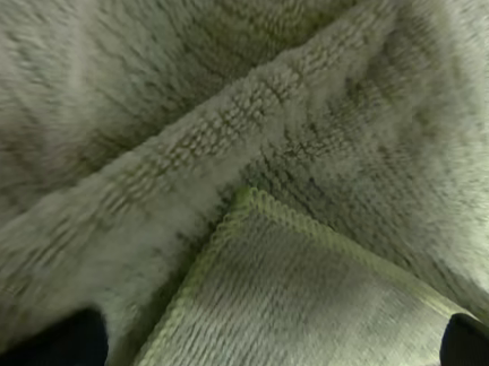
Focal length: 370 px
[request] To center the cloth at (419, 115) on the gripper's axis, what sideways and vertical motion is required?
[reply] 5cm to the right / 5cm up
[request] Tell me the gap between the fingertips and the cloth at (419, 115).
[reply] About 8cm
